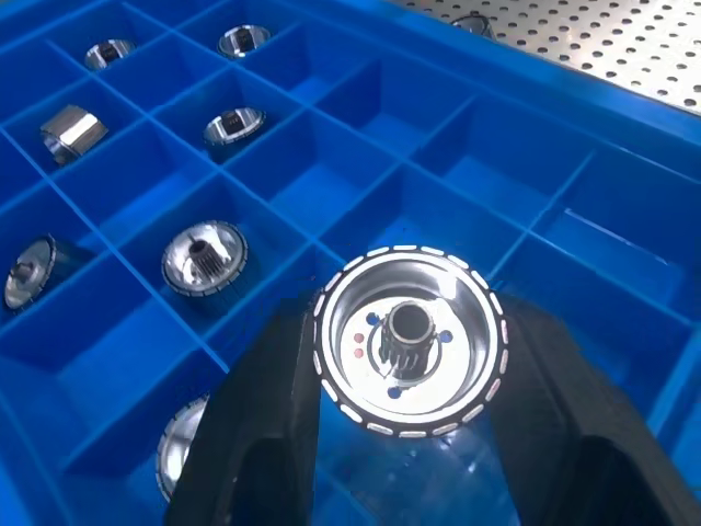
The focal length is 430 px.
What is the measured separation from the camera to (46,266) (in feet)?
0.57

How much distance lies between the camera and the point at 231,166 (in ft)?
0.61

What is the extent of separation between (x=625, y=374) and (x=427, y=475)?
0.08 m

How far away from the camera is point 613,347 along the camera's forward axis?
0.16m

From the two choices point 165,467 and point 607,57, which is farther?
point 607,57

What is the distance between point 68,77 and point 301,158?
0.16 metres

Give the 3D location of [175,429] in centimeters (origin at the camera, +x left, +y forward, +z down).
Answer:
(5.5, 13.4, 5.0)

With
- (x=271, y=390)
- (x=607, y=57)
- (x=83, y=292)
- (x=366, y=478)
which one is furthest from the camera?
(x=607, y=57)

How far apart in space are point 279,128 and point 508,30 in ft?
0.68

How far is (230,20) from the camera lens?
0.26m

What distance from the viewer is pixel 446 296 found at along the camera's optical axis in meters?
0.09

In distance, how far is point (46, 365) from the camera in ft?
0.55

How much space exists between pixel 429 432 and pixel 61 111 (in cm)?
24.6

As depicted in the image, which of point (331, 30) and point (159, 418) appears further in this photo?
point (331, 30)

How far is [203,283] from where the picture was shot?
167mm

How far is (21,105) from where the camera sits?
0.806 feet

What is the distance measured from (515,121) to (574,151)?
0.091ft

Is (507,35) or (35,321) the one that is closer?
(35,321)

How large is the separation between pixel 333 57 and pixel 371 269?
19.1 centimetres

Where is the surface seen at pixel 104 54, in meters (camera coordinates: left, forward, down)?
(0.147, 0.254, -0.129)

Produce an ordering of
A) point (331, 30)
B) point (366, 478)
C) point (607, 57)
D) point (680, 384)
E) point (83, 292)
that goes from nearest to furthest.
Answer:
point (680, 384), point (366, 478), point (83, 292), point (331, 30), point (607, 57)

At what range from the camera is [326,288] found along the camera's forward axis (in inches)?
3.56

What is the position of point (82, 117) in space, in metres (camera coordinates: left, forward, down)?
(0.134, 0.212, -0.075)
